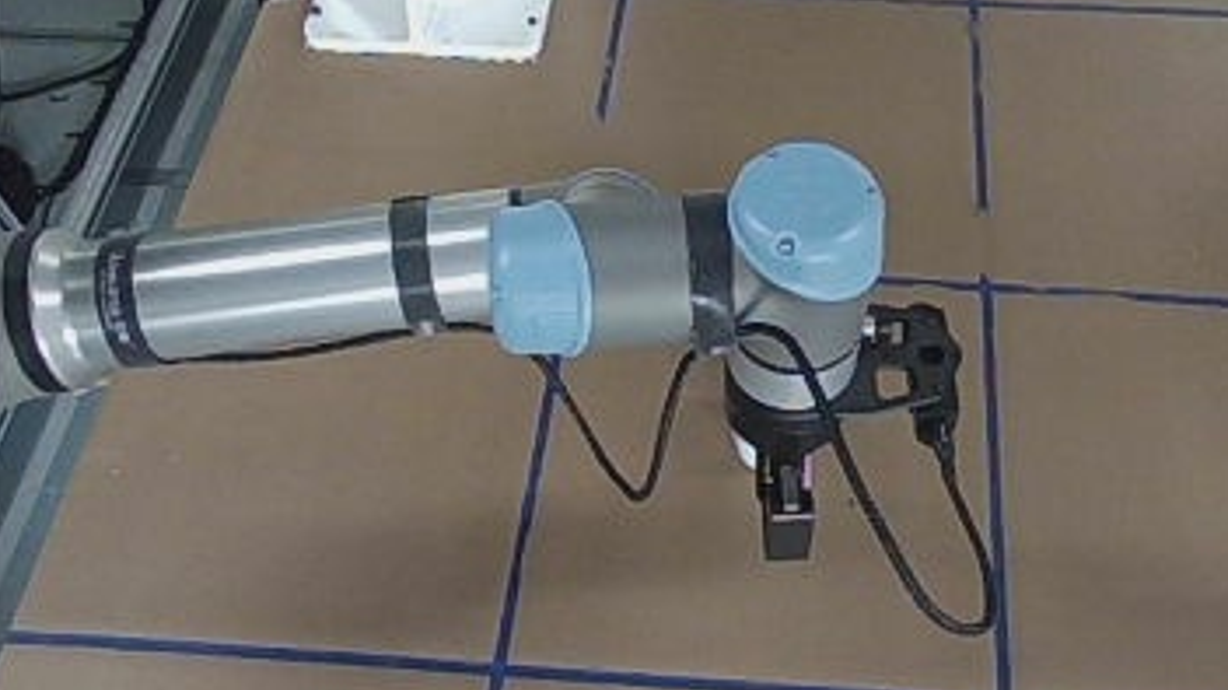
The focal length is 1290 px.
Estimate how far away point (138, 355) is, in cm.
73.3
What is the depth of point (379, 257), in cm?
73.0
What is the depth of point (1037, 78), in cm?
139.8
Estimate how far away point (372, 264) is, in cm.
72.9
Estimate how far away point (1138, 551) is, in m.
1.089
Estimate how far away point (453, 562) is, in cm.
107.9
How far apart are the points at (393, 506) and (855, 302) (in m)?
0.611
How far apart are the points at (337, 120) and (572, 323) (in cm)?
84.1
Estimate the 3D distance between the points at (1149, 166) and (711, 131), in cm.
45.4
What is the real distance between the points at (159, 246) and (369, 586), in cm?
42.4
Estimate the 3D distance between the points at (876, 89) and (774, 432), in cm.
73.0
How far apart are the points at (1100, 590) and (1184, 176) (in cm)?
47.9
